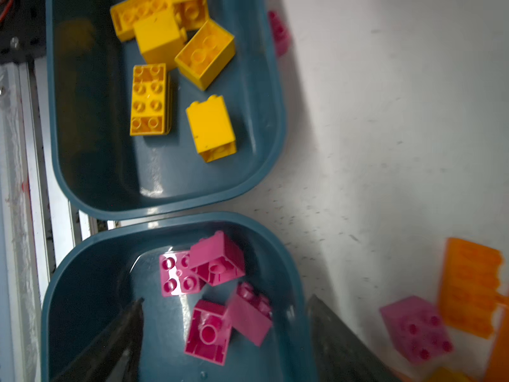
Q: If the pink lego seen at x=411, y=317 were in the middle of the frame, which direction, right or left, would the camera turn to put the pink square brick seen at x=180, y=281 there instead?
A: Left.
Q: Which way does the pink square brick seen at x=180, y=281 slide in the picture if it's pulled toward the pink lego seen at x=411, y=317, left or right?
A: Right.
